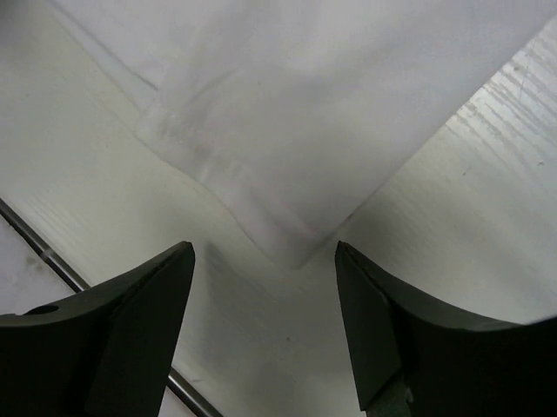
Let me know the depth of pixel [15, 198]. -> 19.5 cm
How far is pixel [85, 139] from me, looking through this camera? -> 17.2 cm
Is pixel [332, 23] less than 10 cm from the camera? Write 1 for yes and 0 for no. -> 0
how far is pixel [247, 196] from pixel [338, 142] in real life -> 4.7 cm
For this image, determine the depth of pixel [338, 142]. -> 13.7 cm
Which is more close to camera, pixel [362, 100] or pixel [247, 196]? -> Pixel [362, 100]
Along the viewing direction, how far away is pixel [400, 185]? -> 13.5 cm
